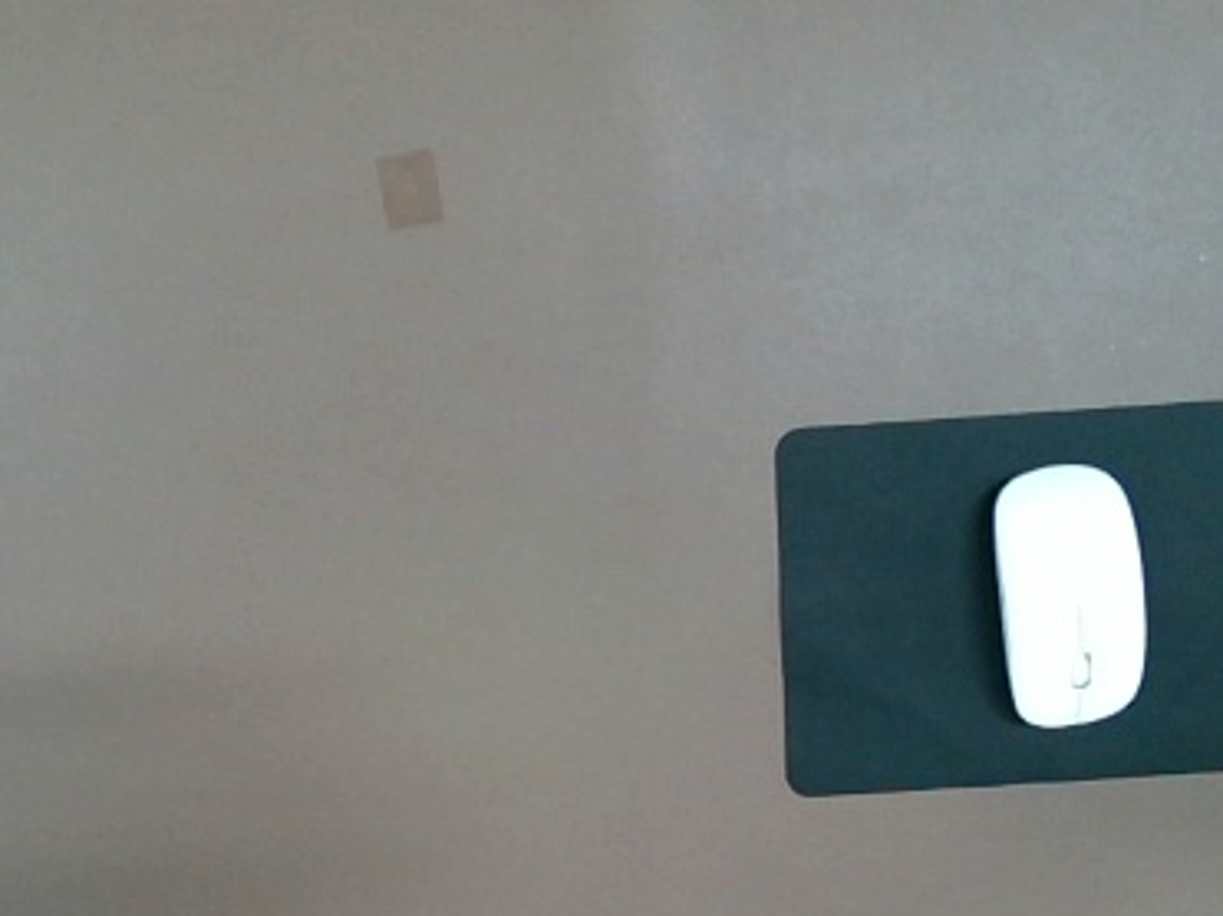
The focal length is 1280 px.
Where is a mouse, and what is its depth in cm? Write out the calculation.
Location: (1063, 518)
Endpoints: (1060, 465), (1082, 724)
Apparent size = √((1082 − 1060)² + (724 − 465)²) = 260 px
Real size ≈ 11.0 cm
Distance from the camera = focal length × real size / apparent size = 1280 × 11.0 / 260 = 54.2 cm
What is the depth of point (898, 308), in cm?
53.0
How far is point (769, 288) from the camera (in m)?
0.530
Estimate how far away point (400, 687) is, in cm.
56.3
